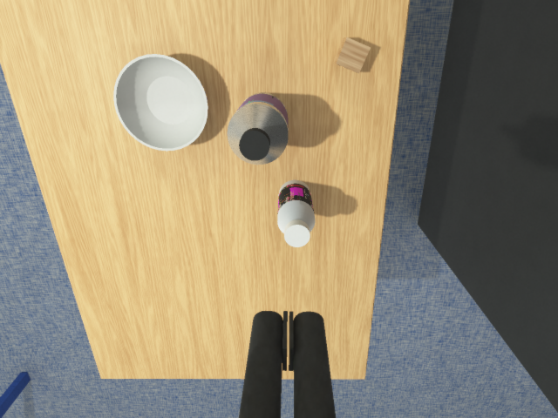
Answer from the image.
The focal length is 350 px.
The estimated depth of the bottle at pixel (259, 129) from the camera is 35 cm.
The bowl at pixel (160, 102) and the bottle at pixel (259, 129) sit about 20 cm from each other.
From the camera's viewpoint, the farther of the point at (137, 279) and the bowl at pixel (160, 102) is the point at (137, 279).
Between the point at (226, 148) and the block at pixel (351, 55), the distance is 20 cm.
